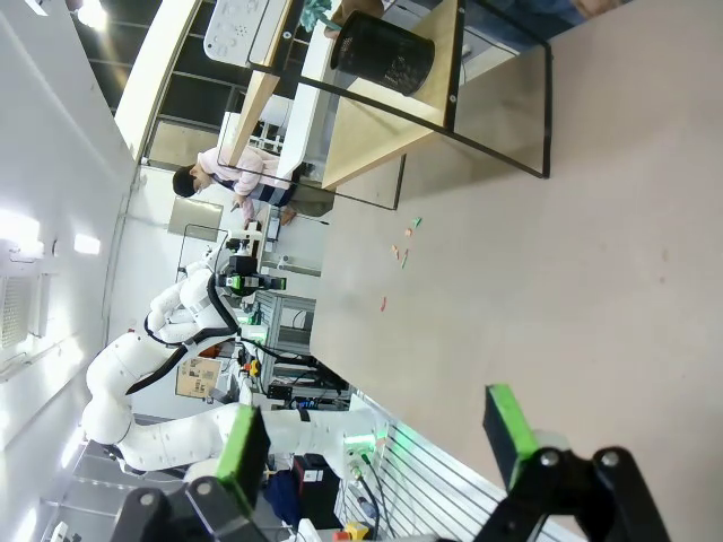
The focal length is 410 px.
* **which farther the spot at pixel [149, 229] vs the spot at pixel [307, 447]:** the spot at pixel [149, 229]
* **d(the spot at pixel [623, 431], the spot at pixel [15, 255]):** 3.29 m
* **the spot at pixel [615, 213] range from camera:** 0.36 m
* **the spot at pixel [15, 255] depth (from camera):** 2.14 m
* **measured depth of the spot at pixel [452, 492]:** 0.70 m
